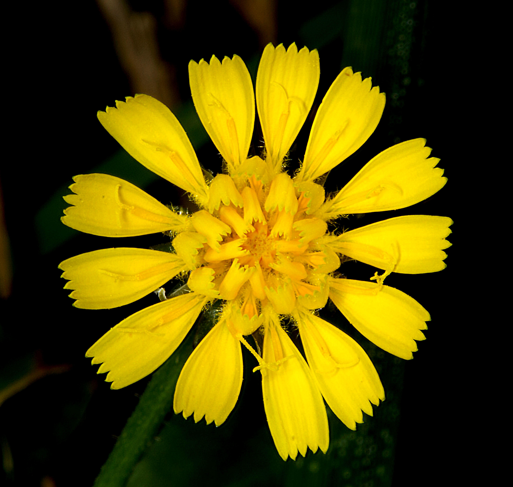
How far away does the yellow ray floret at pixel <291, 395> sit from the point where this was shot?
0.040 meters

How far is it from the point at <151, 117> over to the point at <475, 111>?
0.021 meters

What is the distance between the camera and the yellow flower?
0.041 meters

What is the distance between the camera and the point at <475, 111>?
0.046 meters

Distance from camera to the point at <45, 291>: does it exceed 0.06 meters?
no

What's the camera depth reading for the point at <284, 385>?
0.040 meters

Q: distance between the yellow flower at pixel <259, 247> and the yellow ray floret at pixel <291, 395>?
0.008 meters

